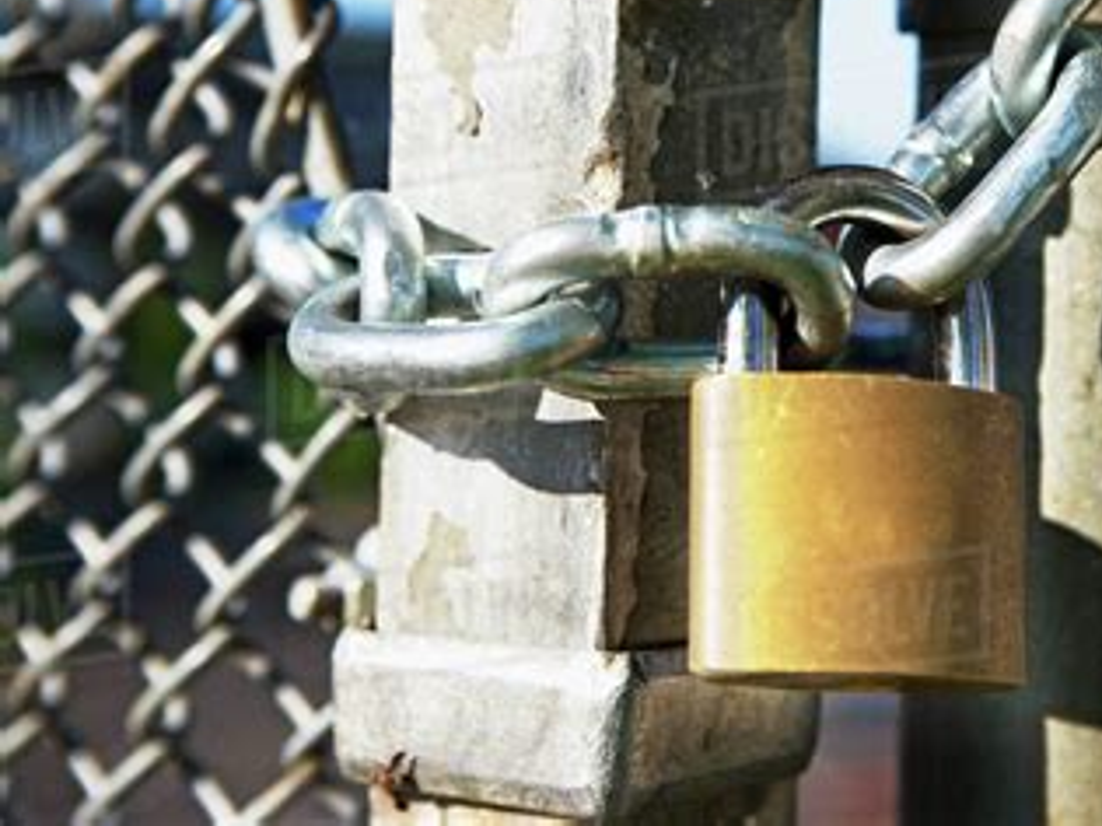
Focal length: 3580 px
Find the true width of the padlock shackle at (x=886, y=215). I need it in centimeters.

approx. 3.8 cm

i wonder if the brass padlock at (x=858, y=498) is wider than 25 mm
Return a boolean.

true

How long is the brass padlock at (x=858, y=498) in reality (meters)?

approx. 0.077 m

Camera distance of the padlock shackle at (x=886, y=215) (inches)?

approx. 21.6 in

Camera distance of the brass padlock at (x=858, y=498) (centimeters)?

approx. 53.3 cm

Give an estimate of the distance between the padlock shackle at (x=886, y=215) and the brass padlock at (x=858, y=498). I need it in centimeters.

approx. 4.5 cm

